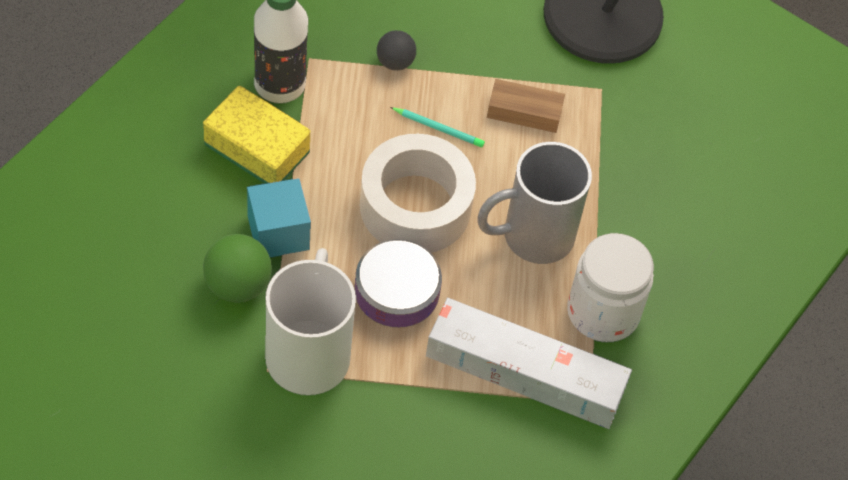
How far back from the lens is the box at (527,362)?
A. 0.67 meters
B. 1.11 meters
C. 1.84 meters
C
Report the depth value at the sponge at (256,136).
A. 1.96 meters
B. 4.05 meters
A
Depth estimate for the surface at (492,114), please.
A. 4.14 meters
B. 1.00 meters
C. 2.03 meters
C
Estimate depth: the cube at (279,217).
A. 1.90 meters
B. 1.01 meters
A
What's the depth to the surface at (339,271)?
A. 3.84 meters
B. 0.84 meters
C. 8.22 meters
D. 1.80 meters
D
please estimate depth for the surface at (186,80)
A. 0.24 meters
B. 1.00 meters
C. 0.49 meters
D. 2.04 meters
D
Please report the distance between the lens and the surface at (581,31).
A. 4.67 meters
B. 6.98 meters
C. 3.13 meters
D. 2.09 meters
D
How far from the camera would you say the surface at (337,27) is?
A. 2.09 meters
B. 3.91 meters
A
